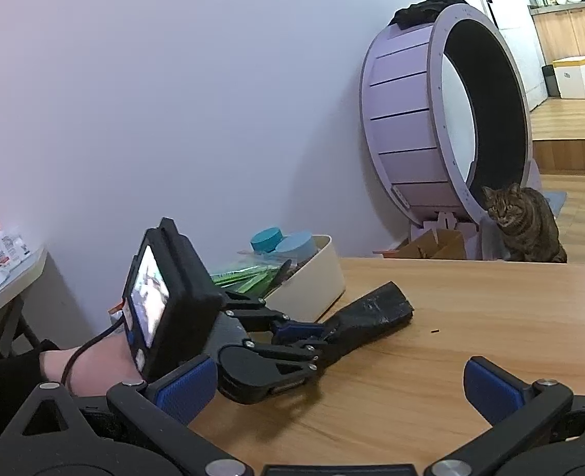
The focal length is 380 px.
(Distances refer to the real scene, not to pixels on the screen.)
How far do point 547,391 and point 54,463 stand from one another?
108 mm

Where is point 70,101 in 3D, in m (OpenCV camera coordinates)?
(-0.558, -0.343, 0.798)

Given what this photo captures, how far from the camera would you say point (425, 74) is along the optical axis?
0.99 m

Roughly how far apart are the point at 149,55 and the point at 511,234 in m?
1.16

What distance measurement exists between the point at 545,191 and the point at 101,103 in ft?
6.04

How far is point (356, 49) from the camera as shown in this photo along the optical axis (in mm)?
1313

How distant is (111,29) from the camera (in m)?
0.83

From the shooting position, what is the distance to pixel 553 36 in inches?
95.21

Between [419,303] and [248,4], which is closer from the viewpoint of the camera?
[419,303]

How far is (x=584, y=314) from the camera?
0.27 m

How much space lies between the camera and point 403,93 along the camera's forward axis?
105.9 centimetres

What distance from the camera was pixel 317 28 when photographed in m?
1.21

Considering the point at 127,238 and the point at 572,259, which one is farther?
the point at 572,259

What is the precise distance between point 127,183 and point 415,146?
0.81 meters

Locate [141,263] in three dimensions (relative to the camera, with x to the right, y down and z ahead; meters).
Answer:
(-0.106, 0.016, 0.255)

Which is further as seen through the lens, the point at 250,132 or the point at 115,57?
the point at 250,132

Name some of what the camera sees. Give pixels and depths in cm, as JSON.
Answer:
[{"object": "white container", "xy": [316, 279], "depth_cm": 44.4}, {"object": "tabby cat", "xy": [523, 223], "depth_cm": 99.5}, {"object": "black roll", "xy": [371, 313], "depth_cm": 37.6}, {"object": "purple cat wheel", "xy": [438, 129], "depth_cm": 98.6}]

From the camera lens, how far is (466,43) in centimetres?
131.8
